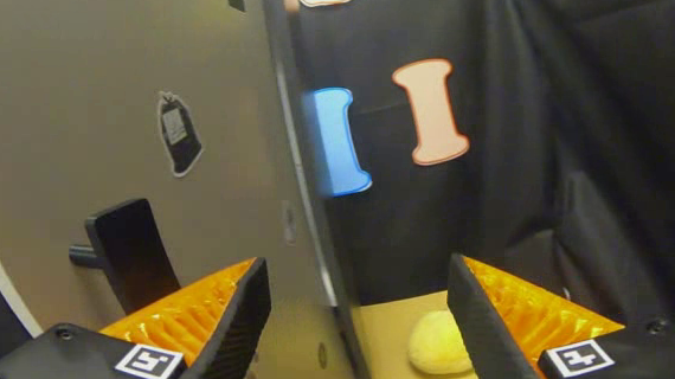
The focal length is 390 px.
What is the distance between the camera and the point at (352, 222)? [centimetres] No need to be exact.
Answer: ~99 centimetres
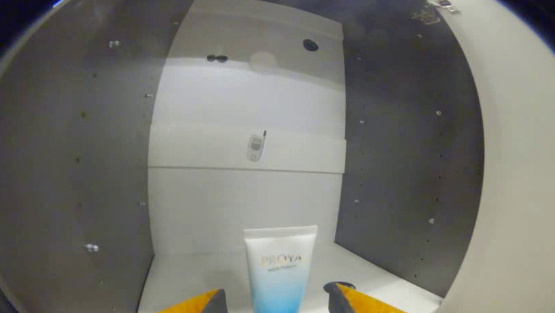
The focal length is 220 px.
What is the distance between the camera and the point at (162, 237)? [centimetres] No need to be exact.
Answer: ~30 centimetres
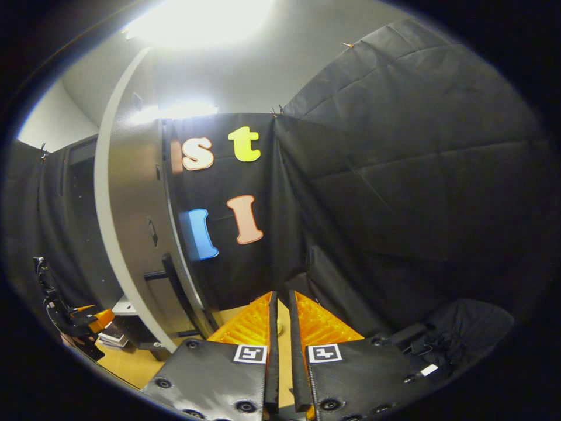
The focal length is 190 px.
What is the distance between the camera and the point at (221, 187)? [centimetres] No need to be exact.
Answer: ~98 centimetres
